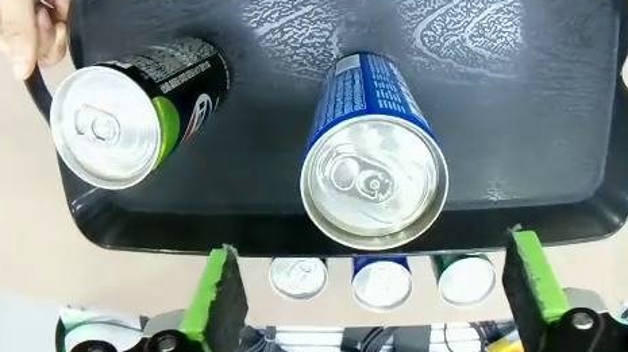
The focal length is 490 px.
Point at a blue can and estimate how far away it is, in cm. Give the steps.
Location: (382, 285)
Edge pixels: (353, 284), (412, 284)
Size in pixels = 412 − 353 = 59 px
Real size ≈ 5.0 cm
Depth = focal length × real size ÷ size in pixels = 490 × 5.0 ÷ 59 = 41.5 cm
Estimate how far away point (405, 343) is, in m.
0.73
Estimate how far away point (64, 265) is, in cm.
56.5
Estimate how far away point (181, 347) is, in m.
0.10
